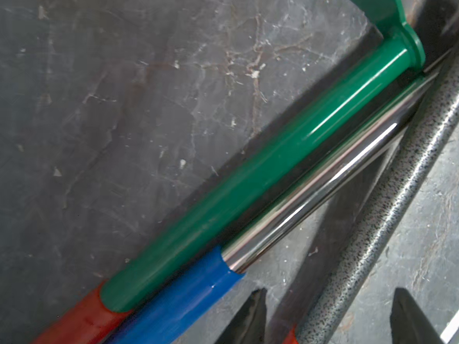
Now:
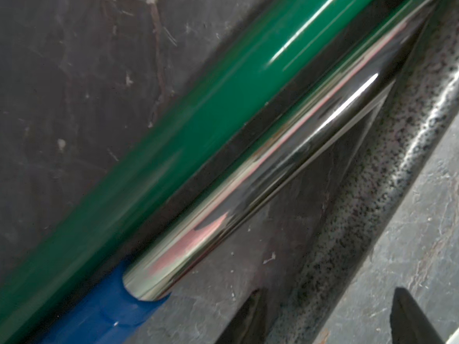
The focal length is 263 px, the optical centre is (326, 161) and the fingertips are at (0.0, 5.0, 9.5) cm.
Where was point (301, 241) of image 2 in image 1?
[336, 239]
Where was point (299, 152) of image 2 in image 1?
[338, 177]
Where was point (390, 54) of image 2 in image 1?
[403, 113]
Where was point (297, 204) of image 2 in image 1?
[335, 211]
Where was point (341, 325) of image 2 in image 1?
[363, 309]
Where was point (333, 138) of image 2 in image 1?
[362, 167]
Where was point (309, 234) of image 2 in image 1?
[343, 234]
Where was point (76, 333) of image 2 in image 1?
[185, 293]
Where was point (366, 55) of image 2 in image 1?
[387, 114]
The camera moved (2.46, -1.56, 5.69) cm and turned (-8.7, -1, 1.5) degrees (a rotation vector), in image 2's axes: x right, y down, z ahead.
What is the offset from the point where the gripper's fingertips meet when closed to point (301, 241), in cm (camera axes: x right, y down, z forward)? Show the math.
In image 1: (336, 239)
Lens distortion: small
With the camera's turn undone = (336, 239) rotated by (8.7, 1, -1.5) degrees = (342, 197)
Shift in y = 197 - 241 = -44 px
Pixels from centre = 197 - 161 = 36 px
Depth = (focal length * move down - pixels from centre * move ahead) / shift = (263 * (-1.56) - 36 * 5.69) / (-44) = (-410.28 - 204.84) / (-44) = -615.12 / (-44) = 14.0 cm
Right of the camera: about -1.4 cm
Down from the camera: about 4.0 cm
From the fingertips = (right, down, depth) - fingertips = (-1.4, 4.0, 14.0) - (0.0, 5.0, 9.5) = (-1.4, -1.0, 4.5) cm
Between the fingers? no
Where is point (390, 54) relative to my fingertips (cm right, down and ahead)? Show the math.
In image 1: (403, 113)
Lens distortion: small
With the camera's turn undone = (403, 113) rotated by (8.7, 1, -1.5) degrees = (409, 68)
Shift in x = 409 - 390 = 19 px
Pixels from centre = 409 - 326 = 83 px
Depth = (focal length * move right - pixels from centre * move ahead) / shift = (263 * 2.46 - 83 * 5.69) / 19 = (646.98 - 472.27) / 19 = 174.71 / 19 = 9.2 cm
Right of the camera: about 2.2 cm
Down from the camera: about -3.5 cm
From the fingertips = (right, down, depth) - fingertips = (2.2, -3.5, 9.2) - (0.0, 5.0, 9.5) = (2.2, -8.5, -0.3) cm
Between the fingers? no
